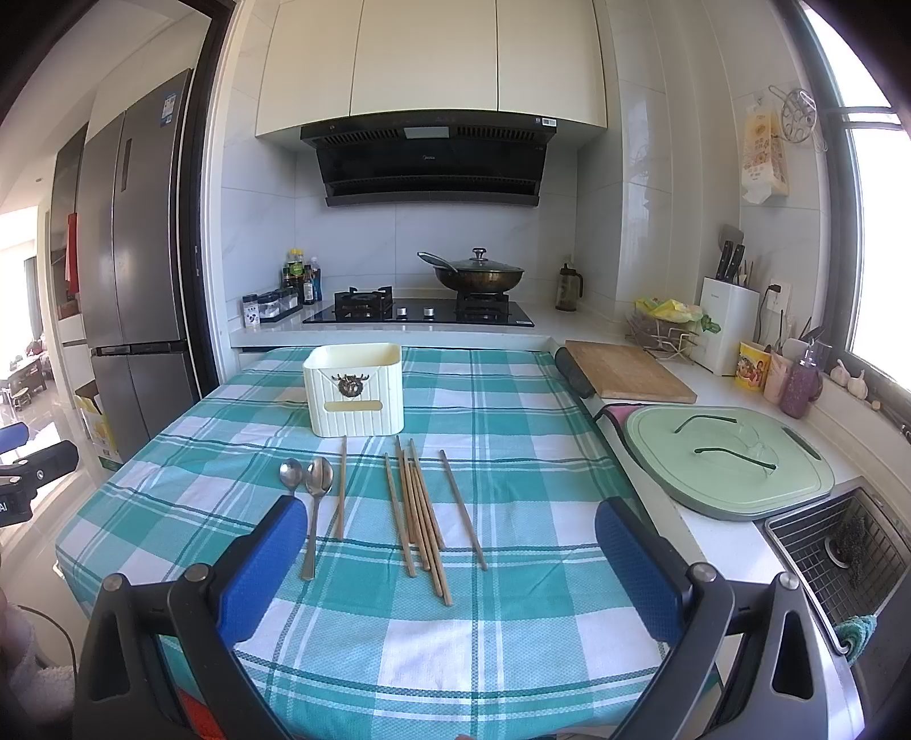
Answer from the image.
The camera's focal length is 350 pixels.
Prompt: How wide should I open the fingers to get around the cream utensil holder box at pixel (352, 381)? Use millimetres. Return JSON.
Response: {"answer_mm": 156}

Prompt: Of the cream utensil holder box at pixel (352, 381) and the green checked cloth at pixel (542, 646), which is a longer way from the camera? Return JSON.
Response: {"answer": "cream utensil holder box"}

